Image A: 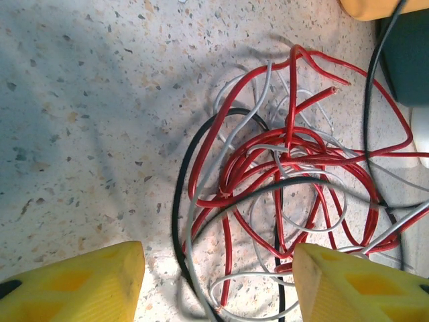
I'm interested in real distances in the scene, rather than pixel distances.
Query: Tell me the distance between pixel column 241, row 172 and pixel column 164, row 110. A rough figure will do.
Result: They're about 49 millimeters apart.
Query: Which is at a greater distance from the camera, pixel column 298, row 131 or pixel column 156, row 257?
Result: My answer is pixel column 298, row 131.
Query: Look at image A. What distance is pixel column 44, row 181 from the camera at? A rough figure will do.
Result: Roughly 85 millimeters.
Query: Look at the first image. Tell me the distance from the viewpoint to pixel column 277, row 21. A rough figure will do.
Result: 156 millimeters or so.
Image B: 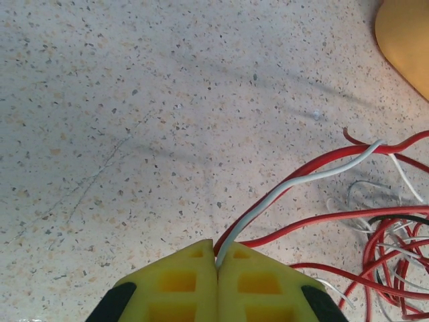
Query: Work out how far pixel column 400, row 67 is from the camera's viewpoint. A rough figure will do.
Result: Approximately 254 millimeters.
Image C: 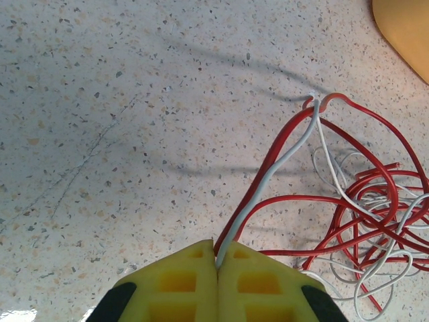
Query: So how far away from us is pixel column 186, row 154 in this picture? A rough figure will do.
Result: Close to 173 millimeters.
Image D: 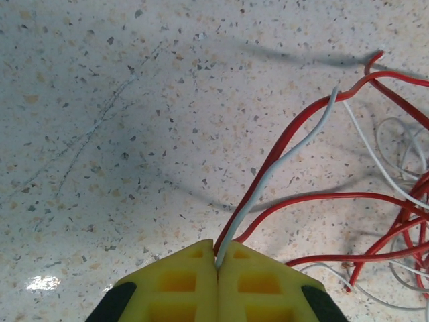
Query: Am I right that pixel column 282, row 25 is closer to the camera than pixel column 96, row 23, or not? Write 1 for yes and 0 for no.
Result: 0
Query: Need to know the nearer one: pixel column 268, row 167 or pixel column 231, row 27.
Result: Pixel column 268, row 167, I think.
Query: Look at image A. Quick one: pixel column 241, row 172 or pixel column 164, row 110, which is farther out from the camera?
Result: Pixel column 241, row 172, I'd say.
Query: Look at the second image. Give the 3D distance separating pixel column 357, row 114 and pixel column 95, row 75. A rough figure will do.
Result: About 223 millimeters, straight-line.
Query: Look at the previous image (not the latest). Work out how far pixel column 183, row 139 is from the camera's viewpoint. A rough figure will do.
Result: It's about 172 millimeters away.
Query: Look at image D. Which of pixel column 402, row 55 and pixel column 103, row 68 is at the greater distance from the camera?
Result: Looks like pixel column 402, row 55.
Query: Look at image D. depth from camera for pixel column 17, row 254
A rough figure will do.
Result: Approximately 111 millimeters.
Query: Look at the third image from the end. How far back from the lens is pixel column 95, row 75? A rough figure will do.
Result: The camera is 169 millimeters from pixel column 95, row 75.
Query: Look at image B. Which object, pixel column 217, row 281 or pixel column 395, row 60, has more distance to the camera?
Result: Pixel column 395, row 60, I'd say.
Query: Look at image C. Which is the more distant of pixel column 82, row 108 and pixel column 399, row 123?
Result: Pixel column 399, row 123 is more distant.
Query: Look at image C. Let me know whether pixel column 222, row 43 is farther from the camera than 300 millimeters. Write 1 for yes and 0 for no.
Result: 0
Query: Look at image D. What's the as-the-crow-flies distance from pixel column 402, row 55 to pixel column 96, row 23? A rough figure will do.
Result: Close to 187 millimeters.
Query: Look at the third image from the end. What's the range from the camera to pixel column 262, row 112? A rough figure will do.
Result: 207 millimeters from the camera.
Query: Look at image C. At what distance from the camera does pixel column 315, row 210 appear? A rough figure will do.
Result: Somewhere near 206 millimeters.
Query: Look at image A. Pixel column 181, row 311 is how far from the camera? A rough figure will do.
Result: It's roughly 126 millimeters from the lens.
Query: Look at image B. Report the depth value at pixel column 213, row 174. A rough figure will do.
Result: Its depth is about 186 millimeters.
